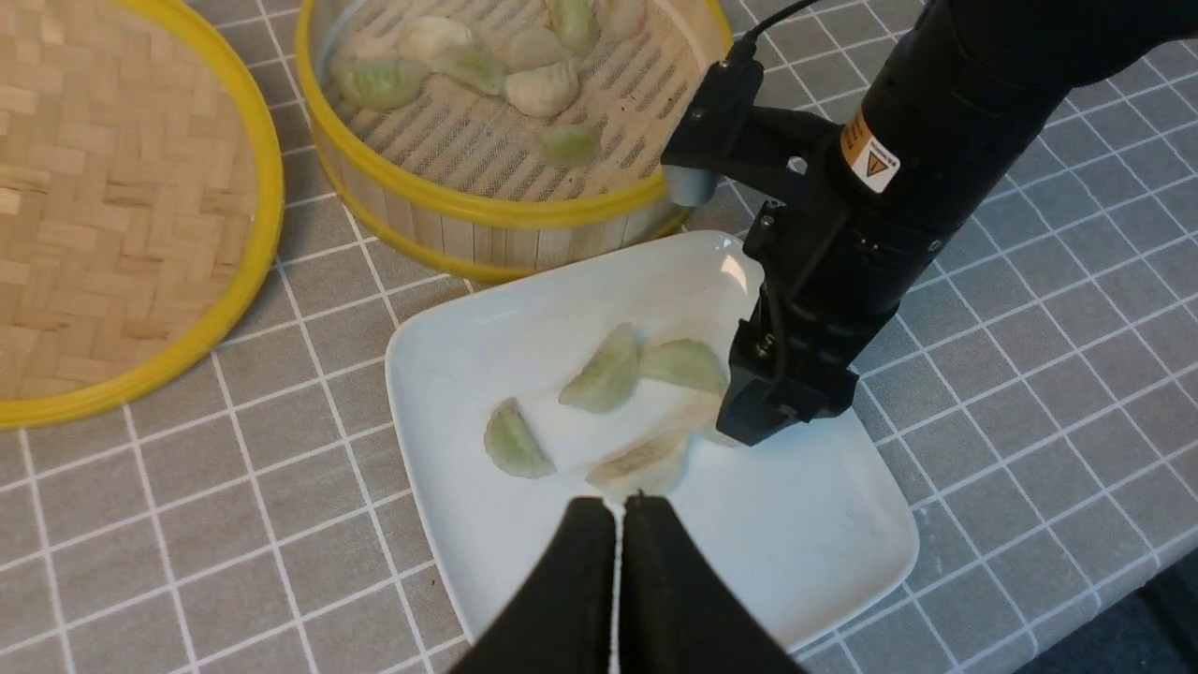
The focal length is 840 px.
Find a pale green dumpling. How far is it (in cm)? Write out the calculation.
Position in the image: (513, 450)
Opposite edges: (493, 412), (531, 478)
Size in the image = √((531 − 493)² + (478 − 412)²) = 76 px
Actual size ≈ 3.9 cm
Depth = focal length × actual size / size in the image = 840 × 3.9 / 76 = 43.1 cm
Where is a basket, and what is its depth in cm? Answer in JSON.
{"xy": [492, 216], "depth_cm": 44.2}
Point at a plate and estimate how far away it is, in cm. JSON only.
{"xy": [792, 508], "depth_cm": 45.3}
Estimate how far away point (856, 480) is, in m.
0.46
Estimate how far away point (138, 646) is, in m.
0.39
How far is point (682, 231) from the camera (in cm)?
53.7
